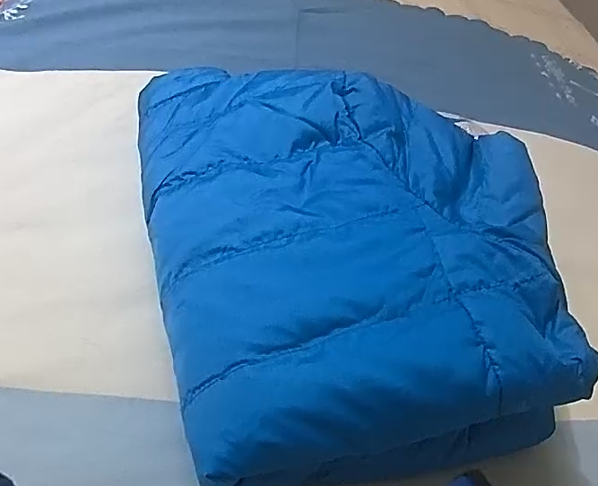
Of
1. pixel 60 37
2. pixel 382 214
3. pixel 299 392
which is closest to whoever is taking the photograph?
pixel 299 392

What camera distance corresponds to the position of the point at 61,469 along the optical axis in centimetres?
23.1

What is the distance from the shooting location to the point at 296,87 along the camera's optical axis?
1.078 feet

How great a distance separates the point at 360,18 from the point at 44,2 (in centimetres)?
39.8

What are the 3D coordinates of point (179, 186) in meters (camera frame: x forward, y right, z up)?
(0.284, -0.062, 0.030)

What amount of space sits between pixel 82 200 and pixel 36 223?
0.04 metres

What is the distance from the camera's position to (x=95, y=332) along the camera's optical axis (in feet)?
0.95

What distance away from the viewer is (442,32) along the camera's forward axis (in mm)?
699

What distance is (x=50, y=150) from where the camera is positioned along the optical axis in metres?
0.40

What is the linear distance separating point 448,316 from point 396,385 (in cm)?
4.0

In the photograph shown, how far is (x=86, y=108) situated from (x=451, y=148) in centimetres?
29.9

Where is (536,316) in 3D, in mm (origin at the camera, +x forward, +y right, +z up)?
(243, 114, -31)

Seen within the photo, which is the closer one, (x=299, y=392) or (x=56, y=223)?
(x=299, y=392)

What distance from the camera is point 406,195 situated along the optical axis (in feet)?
0.91

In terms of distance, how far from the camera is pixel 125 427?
9.91 inches

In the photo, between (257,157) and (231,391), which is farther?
(257,157)

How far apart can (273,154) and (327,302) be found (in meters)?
0.10

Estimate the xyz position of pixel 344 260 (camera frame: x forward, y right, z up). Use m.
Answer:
(0.247, 0.021, -0.008)

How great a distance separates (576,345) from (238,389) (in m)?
0.16

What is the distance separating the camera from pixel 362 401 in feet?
0.69

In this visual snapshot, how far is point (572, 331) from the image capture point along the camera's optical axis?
0.25 m

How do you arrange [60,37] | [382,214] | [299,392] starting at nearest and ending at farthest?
[299,392] → [382,214] → [60,37]

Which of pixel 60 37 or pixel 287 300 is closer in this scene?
pixel 287 300
